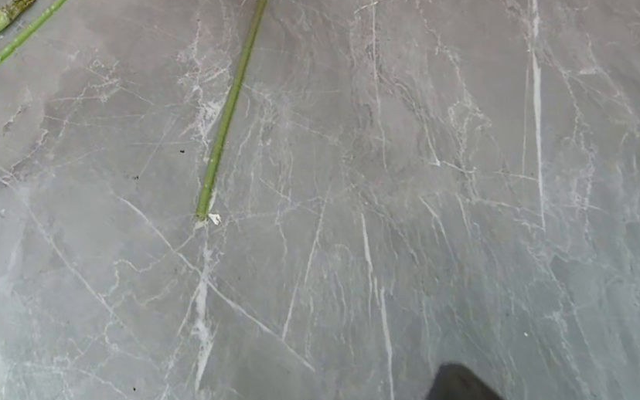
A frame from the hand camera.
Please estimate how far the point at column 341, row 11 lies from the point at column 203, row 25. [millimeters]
108 mm
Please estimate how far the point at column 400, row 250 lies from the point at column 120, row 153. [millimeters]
178 mm
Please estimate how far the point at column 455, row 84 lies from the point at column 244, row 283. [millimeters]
209 mm
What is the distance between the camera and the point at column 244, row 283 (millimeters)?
311 mm
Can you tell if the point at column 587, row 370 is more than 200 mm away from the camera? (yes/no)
yes
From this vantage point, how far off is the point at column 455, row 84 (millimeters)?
407 mm
